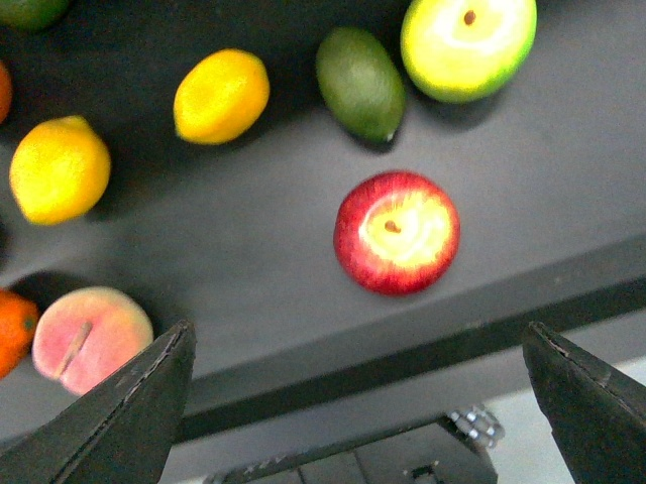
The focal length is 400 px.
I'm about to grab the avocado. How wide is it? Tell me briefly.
I'd estimate 5.5 centimetres.

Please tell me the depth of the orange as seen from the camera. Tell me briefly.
It's roughly 33.4 centimetres from the lens.

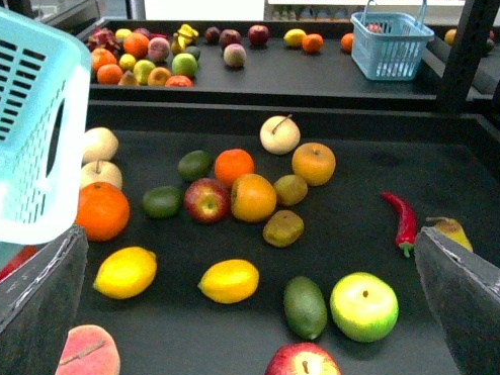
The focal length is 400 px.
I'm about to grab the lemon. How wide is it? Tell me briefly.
I'd estimate 6.1 centimetres.

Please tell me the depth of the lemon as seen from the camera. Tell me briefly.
It's roughly 57.2 centimetres from the lens.

